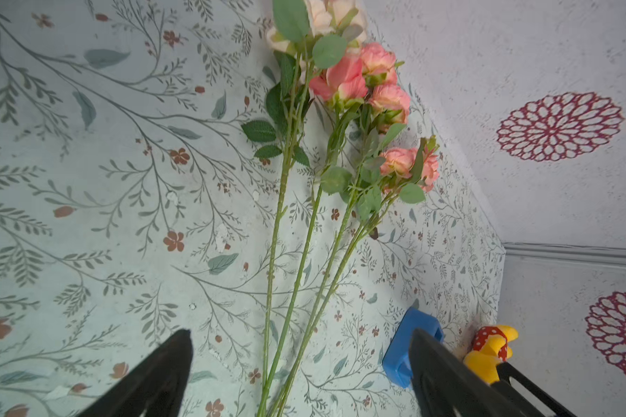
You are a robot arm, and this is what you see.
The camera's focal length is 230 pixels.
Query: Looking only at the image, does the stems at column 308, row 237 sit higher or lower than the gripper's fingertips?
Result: Higher.
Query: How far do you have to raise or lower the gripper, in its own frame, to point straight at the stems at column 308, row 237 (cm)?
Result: down 7.2
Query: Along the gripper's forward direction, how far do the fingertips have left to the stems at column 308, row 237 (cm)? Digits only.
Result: 17.8
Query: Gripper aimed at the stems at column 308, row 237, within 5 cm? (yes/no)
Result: No.
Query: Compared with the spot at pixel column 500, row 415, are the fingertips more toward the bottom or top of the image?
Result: Top.
